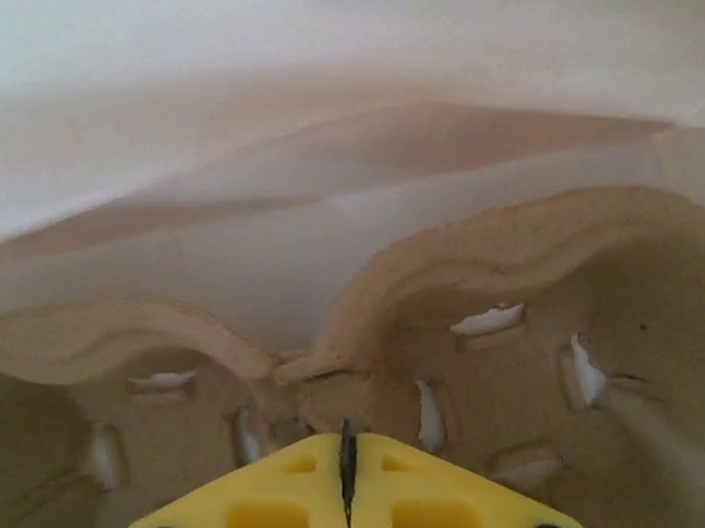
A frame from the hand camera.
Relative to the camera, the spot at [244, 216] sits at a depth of 173 millimeters.
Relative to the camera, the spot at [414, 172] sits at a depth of 169 millimeters.
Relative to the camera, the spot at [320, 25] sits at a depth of 169 millimeters.
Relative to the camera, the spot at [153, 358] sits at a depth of 132 millimeters.
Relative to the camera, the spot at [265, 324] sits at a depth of 174 millimeters.
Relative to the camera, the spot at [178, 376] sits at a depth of 148 millimeters.
